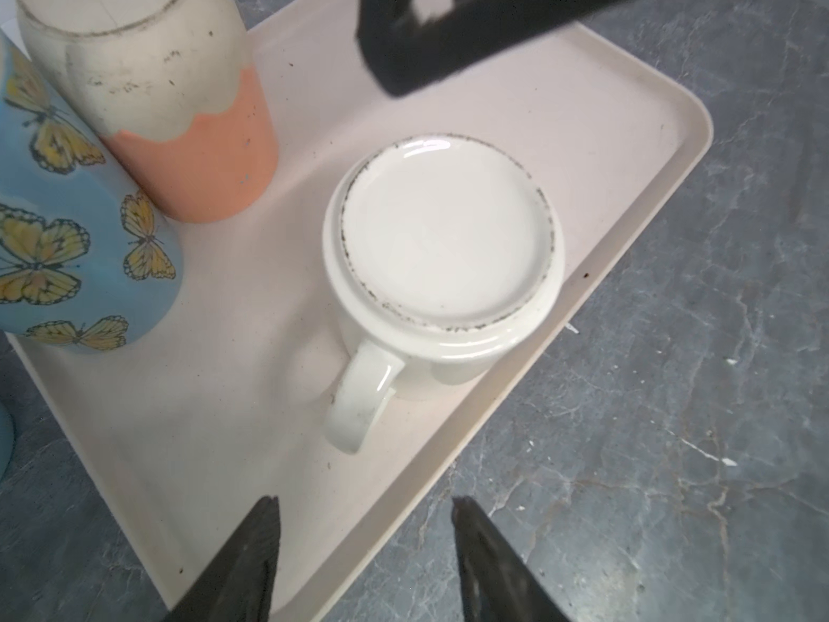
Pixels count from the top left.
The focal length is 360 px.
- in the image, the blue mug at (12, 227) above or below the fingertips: above
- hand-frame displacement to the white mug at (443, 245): right by 0.026 metres, up by 0.054 metres and forward by 0.049 metres
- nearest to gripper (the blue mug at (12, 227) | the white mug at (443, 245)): the white mug
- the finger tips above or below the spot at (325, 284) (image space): below
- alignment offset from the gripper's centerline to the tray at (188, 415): left by 0.087 metres and down by 0.035 metres
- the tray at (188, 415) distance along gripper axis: 0.075 metres
